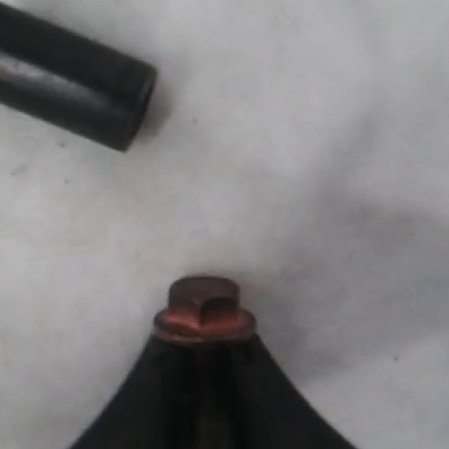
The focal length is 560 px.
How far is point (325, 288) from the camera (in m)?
0.119
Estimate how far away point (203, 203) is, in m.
0.115
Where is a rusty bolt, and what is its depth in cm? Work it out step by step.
Position in the image: (203, 313)
Edge pixels: (164, 310), (244, 310)
Size in the image = 244 - 164 = 80 px
Physical size: about 1.6 cm
Distance from the camera = focal length * physical size / size in the image = 560 * 1.6 / 80 = 11.2 cm
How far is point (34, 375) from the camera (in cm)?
11.7
